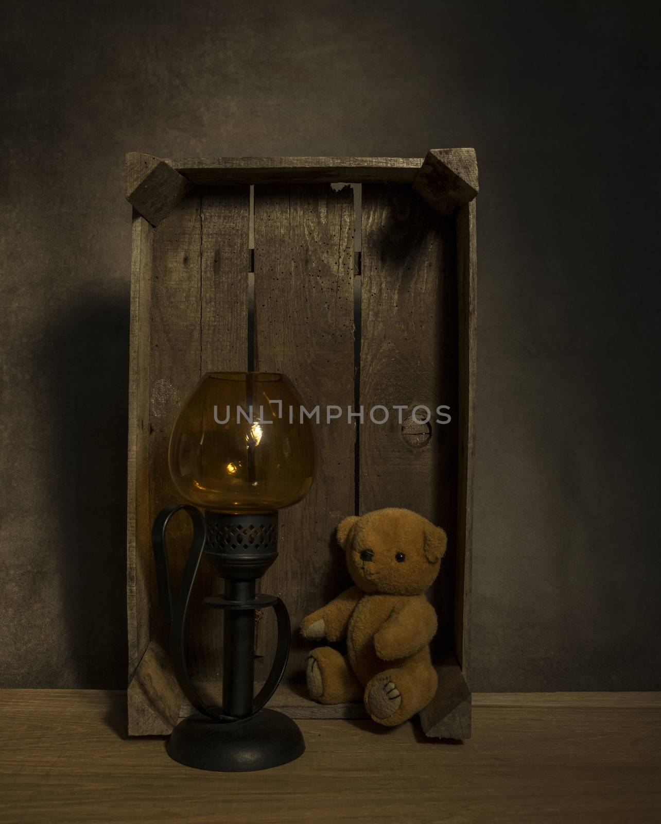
- What length does the lamp have in mm? No need to be exact. Reply in plain English.
- around 317 mm
- What length does the wooden crate have in mm? No need to be exact. Reply in plain English.
- around 499 mm
- What length does the black metal candle holder have in mm? No need to be exact. Reply in plain English.
- around 208 mm
- check: width of the brown teddy bear seen at column 380, row 618 < 300 mm?
- Yes.
- I need the width of the wooden crate. Measure in mm. No need to be exact. Reply in plain English.
- The wooden crate: about 307 mm.
- In this picture, how far from the camera is the brown teddy bear seen at column 380, row 618 in mm? No need to be exact. Reply in plain English.
- Maybe 981 mm.
